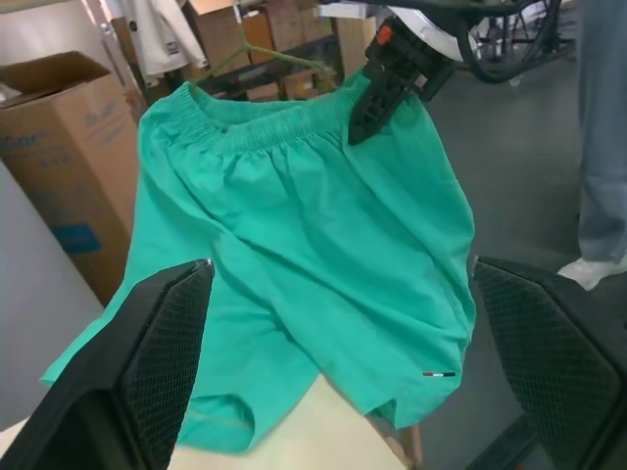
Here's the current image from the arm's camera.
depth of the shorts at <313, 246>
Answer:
About 37.8 cm
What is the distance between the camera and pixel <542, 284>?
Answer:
About 7.8 cm
